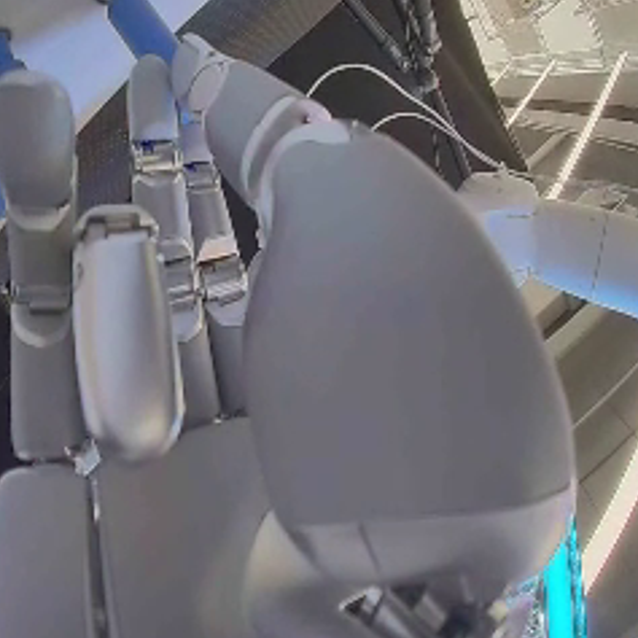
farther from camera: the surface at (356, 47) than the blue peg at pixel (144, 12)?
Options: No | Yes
Yes
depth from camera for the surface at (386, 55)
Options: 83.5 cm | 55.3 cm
55.3 cm
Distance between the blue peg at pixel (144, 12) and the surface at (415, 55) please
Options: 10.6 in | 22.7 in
22.7 in
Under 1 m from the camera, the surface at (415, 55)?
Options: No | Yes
Yes
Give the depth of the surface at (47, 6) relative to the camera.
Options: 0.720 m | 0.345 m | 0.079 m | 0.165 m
0.079 m
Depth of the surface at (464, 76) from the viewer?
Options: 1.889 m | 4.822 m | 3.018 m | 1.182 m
1.182 m
